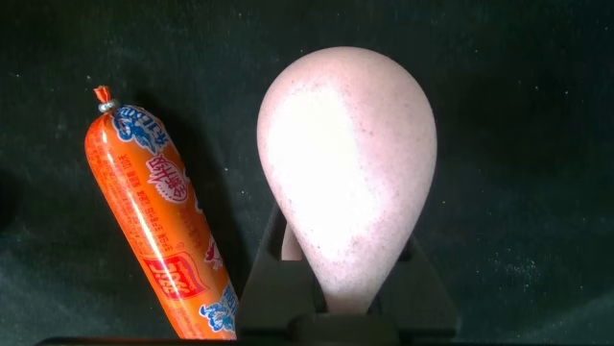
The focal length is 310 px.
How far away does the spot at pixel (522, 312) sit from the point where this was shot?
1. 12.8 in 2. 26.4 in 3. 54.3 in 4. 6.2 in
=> 4
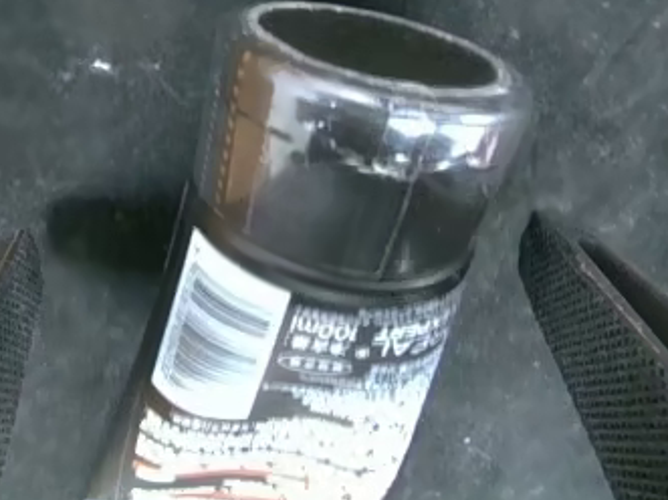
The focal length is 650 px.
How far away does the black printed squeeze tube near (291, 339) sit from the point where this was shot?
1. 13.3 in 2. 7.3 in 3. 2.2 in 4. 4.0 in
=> 4
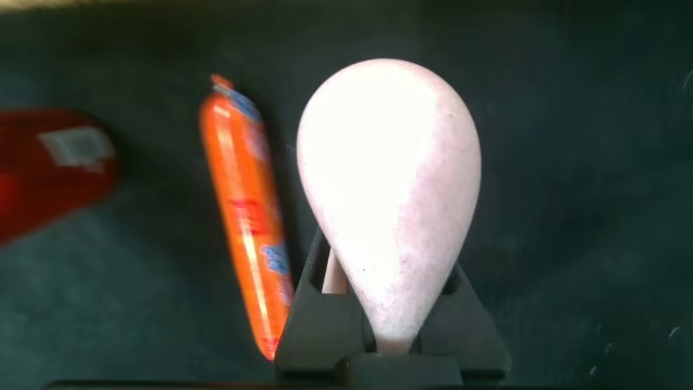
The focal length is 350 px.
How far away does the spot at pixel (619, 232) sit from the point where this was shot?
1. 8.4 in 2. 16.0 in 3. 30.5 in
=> 1
